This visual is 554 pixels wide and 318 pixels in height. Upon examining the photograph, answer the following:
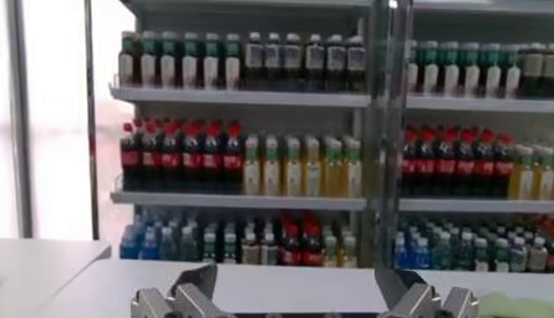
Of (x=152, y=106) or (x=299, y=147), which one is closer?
(x=299, y=147)

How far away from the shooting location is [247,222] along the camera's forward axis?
162.1cm

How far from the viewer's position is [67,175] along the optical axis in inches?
82.47

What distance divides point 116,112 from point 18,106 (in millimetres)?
578

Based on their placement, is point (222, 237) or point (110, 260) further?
point (222, 237)

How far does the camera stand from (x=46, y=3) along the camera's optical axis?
6.518 ft

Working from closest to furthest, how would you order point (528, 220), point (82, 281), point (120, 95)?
1. point (82, 281)
2. point (120, 95)
3. point (528, 220)

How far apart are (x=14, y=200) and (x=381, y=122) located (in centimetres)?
187.8

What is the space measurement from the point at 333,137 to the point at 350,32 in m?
0.430

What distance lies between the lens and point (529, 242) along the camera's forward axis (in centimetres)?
151.0

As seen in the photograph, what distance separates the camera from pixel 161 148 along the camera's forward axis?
142.3 cm

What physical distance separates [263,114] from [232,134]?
0.317m

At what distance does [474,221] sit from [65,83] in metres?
2.013

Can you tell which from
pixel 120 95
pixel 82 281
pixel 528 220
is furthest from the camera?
pixel 528 220

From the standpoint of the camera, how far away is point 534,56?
4.779 ft

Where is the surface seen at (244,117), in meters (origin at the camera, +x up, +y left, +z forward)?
(0.172, 0.136, 1.728)

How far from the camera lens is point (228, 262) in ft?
4.741

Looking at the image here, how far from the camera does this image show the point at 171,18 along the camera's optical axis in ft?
5.473

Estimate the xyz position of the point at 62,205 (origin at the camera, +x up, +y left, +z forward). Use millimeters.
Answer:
(-245, 1122, 2114)

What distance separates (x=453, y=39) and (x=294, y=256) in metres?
1.097

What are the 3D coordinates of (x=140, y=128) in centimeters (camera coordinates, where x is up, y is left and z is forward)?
(10.8, 49.2, 147.1)

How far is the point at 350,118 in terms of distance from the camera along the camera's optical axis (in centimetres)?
175.9
